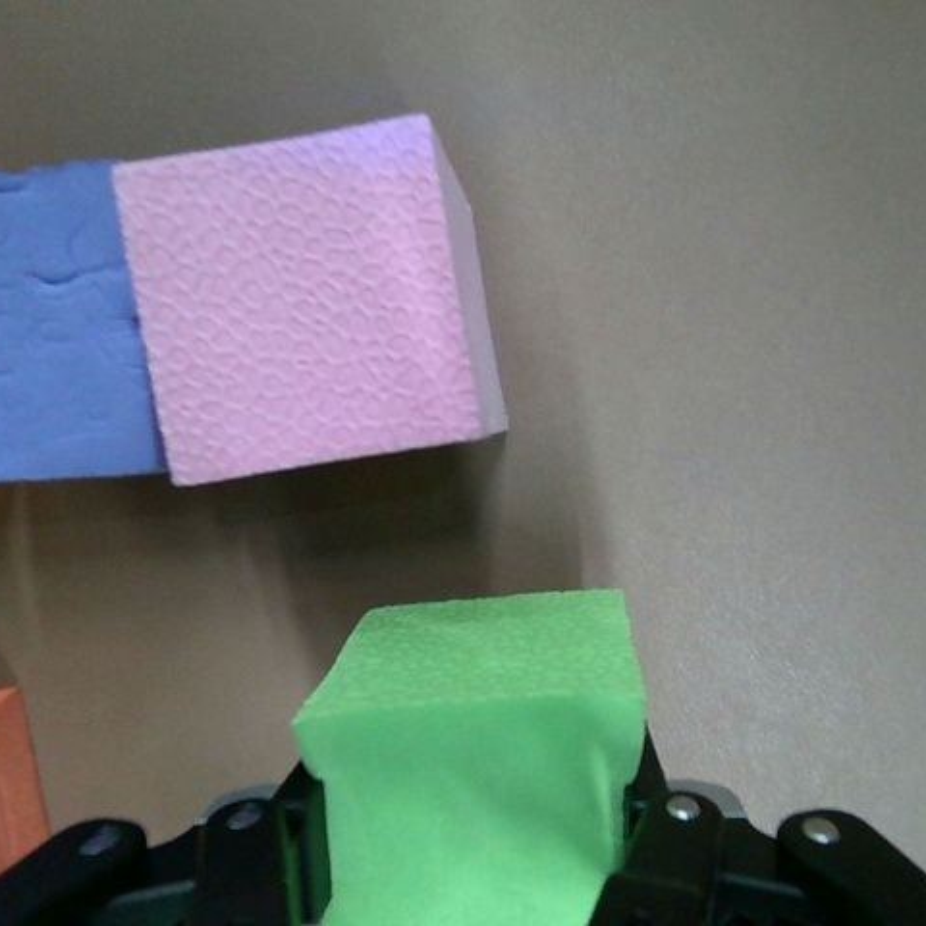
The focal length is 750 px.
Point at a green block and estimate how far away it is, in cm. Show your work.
Location: (469, 734)
Opposite edges: (303, 758), (639, 758)
Apparent size = 639 - 303 = 336 px
True size: about 5.5 cm
Distance from the camera = focal length * true size / apparent size = 750 * 5.5 / 336 = 12.3 cm
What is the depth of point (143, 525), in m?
0.20
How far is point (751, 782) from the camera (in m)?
0.21
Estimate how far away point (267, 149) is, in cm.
13.6
